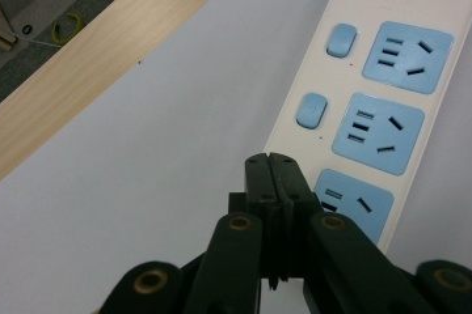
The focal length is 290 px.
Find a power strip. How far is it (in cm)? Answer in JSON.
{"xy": [358, 115], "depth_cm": 13.9}
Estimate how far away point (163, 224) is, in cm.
18.5
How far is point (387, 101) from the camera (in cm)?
13.7
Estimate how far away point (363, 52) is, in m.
0.146
